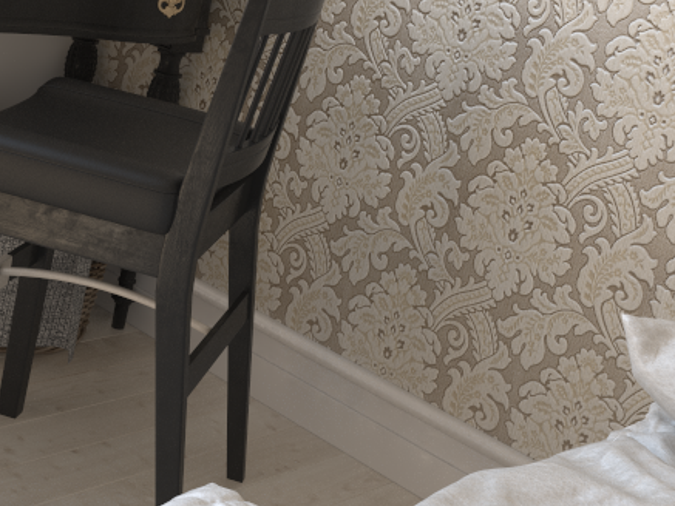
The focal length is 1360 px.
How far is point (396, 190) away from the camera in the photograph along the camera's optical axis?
2391mm

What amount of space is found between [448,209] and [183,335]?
648 millimetres

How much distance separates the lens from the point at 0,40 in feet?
8.87

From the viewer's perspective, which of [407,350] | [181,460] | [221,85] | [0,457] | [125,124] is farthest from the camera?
[407,350]

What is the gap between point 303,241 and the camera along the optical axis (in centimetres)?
254

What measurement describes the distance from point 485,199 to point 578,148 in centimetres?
20

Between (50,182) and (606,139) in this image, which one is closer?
(50,182)

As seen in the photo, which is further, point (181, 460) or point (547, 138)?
point (547, 138)

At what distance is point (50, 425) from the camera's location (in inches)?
93.0

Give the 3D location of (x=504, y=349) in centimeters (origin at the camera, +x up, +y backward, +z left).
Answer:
(-16, -229, -27)

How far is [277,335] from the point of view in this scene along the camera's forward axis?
2.58 m

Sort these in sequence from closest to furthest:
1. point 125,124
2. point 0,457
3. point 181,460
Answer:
point 181,460, point 125,124, point 0,457

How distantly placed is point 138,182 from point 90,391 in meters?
0.83

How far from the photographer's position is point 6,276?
2.14 m

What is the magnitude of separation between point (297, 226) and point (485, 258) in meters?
0.41

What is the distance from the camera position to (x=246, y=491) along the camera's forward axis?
2.30m

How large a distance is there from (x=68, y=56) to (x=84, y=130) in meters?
0.86

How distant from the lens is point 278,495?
2309 mm

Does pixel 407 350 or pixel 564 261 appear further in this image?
pixel 407 350

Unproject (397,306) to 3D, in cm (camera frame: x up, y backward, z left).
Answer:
(-9, -242, -10)

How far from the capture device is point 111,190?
1.79 m

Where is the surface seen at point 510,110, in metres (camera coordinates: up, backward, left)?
(0.23, -2.23, -0.28)

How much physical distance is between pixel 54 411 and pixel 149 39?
26.4 inches
